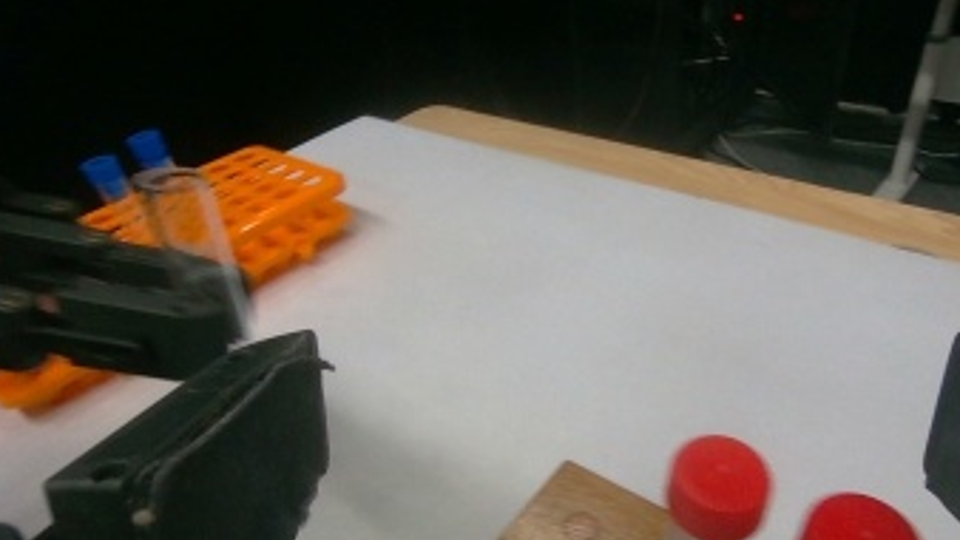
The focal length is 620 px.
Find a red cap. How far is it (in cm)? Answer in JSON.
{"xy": [720, 487], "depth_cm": 12.3}
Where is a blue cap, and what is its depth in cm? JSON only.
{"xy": [146, 143], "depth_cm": 34.7}
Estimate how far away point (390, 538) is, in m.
0.268
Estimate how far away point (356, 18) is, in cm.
134.3
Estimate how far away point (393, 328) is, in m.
0.382
